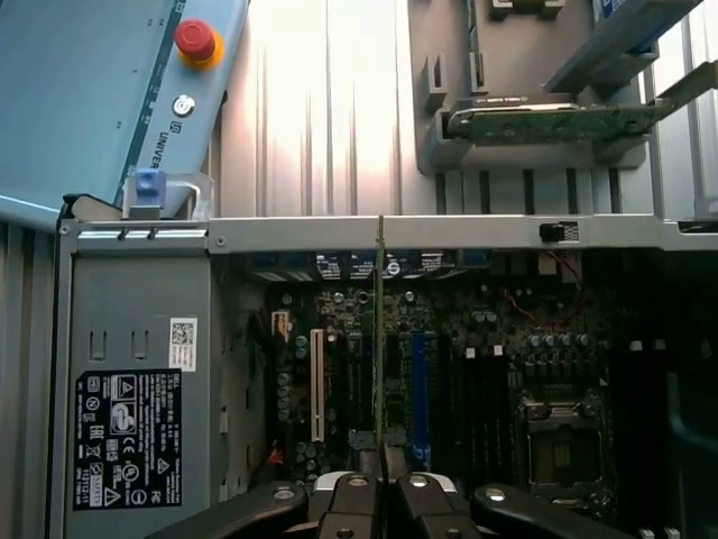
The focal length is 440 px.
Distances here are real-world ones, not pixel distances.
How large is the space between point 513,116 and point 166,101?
0.271 m

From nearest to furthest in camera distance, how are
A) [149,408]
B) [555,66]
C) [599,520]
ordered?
[149,408] < [599,520] < [555,66]

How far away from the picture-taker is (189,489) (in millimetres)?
207

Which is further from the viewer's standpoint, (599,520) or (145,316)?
(599,520)

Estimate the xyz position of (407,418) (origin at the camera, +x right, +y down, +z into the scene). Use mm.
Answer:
(40, 116, 355)

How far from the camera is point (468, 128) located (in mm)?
342

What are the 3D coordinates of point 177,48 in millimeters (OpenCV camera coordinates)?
(-147, -184, 356)

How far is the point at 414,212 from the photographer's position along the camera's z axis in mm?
388

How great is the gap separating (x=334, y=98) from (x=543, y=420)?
32.6 centimetres

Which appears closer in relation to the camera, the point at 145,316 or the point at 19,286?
the point at 145,316

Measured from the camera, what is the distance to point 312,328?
359 millimetres

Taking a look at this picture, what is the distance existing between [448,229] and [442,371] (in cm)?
17.4

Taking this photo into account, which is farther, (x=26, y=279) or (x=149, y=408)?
(x=26, y=279)

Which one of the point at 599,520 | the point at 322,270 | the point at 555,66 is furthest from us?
the point at 555,66

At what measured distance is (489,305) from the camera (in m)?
0.364

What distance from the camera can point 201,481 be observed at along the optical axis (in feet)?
0.682

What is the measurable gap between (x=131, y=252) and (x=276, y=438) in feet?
0.619

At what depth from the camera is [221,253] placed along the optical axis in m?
0.213

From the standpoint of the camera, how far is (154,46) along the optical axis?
14.17 inches

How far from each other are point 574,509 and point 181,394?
0.320 metres

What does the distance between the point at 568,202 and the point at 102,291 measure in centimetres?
37.1

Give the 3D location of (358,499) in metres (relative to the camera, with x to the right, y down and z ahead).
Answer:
(0.000, 0.050, 0.098)

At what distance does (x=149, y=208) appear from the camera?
0.220m
